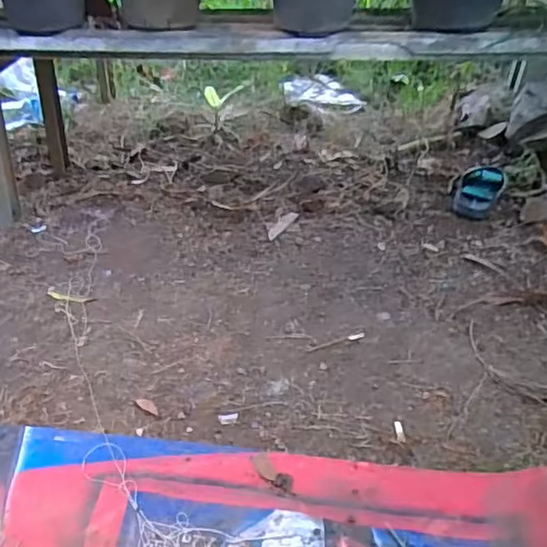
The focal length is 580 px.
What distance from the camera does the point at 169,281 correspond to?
130.3 cm

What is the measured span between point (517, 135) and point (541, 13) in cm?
67.8

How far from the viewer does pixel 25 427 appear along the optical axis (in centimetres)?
88.9

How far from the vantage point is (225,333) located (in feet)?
3.77

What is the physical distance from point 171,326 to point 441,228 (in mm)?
778

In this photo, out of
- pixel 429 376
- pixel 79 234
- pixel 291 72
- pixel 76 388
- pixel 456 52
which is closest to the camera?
pixel 76 388

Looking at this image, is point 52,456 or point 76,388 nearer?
point 52,456

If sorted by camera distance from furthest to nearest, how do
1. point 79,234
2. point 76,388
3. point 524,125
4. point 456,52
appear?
point 524,125 > point 79,234 > point 456,52 > point 76,388

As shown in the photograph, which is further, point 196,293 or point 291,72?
point 291,72

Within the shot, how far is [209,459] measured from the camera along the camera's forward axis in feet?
2.84

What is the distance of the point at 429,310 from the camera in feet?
4.17

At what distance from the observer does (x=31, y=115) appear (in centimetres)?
207.1

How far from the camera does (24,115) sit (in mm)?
2054

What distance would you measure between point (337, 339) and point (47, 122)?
1.12 metres

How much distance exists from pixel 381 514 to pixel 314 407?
0.22 m

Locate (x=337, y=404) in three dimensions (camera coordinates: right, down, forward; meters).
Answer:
(0.106, 0.226, 1.002)

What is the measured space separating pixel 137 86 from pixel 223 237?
3.525 feet

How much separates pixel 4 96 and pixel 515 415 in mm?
1962

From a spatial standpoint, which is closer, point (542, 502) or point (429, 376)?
point (542, 502)

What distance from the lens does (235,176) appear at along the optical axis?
5.705 ft

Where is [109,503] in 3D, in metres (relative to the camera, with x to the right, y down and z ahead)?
(-0.229, 0.323, 0.768)

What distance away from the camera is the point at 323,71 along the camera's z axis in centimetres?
245.4

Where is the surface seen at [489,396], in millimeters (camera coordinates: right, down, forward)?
(370, 218, 1048)
